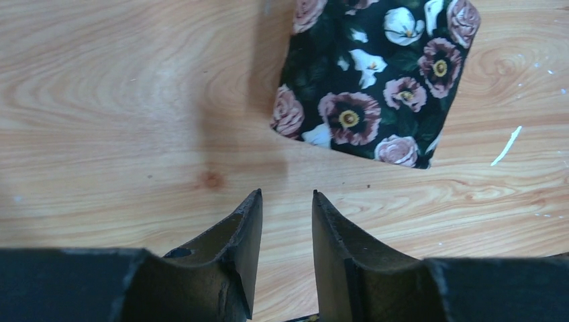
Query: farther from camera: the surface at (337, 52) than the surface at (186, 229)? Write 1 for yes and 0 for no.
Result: 0
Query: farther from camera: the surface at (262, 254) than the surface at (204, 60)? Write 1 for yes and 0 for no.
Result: 1
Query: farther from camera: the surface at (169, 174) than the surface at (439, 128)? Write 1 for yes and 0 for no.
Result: 1
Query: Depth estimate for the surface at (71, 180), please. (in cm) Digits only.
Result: 15
